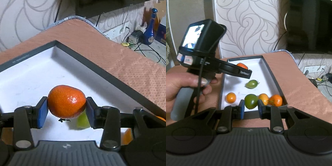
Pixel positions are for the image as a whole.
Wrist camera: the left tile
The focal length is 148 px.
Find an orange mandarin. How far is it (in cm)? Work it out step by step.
Location: (66, 101)
Opposite edges: (47, 97), (85, 108)
Size in the image = √((85 − 47)² + (108 − 97)²) = 40 px
Real size ≈ 3.7 cm
Depth = focal length × real size ÷ size in the image = 148 × 3.7 ÷ 40 = 13.7 cm
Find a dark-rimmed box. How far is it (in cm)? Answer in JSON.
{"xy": [87, 63], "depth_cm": 27.2}
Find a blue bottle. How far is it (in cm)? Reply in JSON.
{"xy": [151, 29], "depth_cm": 103.1}
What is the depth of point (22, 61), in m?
0.295
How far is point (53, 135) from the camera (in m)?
0.198
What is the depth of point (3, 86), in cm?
27.2
